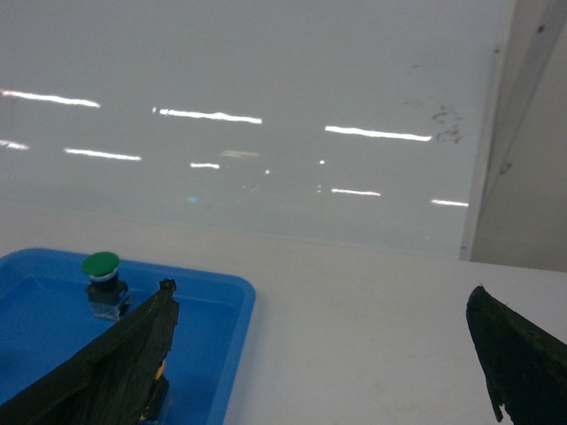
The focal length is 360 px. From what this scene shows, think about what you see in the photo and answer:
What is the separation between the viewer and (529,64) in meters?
0.501

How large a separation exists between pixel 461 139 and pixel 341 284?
1.026ft

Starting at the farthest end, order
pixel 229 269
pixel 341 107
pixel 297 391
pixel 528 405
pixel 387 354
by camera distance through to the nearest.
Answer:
pixel 341 107 > pixel 229 269 > pixel 387 354 > pixel 297 391 > pixel 528 405

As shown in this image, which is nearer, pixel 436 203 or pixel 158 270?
pixel 158 270

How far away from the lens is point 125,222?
58.9cm

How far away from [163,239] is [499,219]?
0.596m

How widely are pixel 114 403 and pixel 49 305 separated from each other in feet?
1.420

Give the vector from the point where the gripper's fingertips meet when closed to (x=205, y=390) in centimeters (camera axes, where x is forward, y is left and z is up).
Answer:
(24.8, 9.1, -14.6)

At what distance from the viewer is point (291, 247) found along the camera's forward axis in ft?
1.878

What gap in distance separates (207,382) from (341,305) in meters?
0.196

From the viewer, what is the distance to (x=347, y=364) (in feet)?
1.302

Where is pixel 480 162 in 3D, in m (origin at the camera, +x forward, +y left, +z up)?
(0.581, -0.316, 0.096)

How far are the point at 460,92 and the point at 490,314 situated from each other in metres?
0.572

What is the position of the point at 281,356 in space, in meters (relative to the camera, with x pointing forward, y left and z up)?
(0.395, 0.008, -0.152)

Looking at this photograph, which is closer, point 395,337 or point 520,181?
point 395,337

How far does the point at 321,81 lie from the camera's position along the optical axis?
55.7 cm

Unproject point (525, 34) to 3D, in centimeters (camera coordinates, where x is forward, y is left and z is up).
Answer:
(52.9, -35.7, 28.1)

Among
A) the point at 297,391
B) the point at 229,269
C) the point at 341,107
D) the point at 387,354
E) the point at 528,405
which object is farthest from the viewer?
the point at 341,107

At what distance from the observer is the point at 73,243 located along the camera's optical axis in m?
0.528

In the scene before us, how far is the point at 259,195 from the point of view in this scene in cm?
59.3

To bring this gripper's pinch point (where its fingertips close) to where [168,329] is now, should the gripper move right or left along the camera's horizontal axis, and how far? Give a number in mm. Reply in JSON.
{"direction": "left", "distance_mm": 40}

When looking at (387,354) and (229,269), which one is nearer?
(387,354)

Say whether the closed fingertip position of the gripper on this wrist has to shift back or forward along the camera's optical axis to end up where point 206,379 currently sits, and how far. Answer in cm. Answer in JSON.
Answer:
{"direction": "forward", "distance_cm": 25.8}

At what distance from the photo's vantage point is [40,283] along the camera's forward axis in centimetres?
44.8

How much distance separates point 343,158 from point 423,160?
0.431ft

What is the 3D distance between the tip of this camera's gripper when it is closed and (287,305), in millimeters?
370

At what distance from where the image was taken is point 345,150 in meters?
0.578
